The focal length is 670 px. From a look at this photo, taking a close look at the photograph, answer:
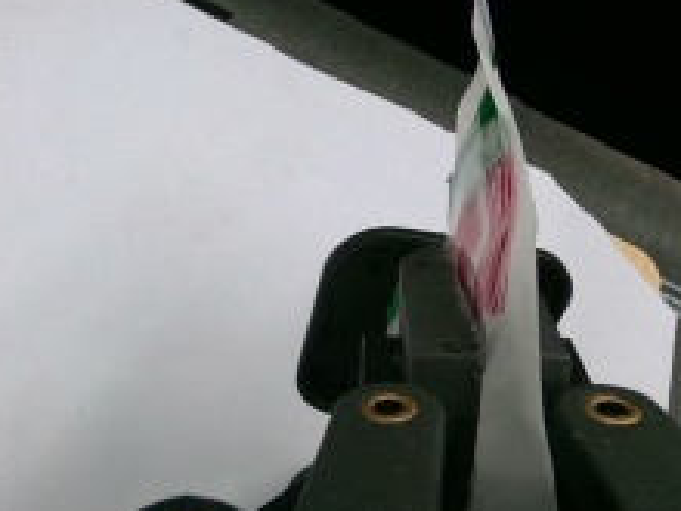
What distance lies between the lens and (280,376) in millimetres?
326

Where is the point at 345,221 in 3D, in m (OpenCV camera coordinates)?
(0.004, -0.020, 0.396)

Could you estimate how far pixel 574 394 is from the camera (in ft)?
0.24

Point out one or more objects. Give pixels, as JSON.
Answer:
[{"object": "bag", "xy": [496, 196]}]

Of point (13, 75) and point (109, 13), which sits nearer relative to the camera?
point (13, 75)

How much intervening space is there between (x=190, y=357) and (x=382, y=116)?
0.22 meters

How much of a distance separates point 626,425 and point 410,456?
2.3cm

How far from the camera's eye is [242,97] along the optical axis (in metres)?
0.44

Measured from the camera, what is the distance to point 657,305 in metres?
0.40

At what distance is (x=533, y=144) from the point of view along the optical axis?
5.016 ft

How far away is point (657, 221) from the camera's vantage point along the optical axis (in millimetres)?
1461

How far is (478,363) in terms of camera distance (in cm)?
8.4

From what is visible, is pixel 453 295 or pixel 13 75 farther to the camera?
pixel 13 75

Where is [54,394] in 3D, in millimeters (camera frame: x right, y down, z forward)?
(-122, 60, 300)

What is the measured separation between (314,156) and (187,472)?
8.21 inches

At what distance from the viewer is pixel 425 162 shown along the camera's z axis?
0.44 metres

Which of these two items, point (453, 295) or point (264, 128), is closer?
point (453, 295)

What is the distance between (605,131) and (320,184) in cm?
112.1
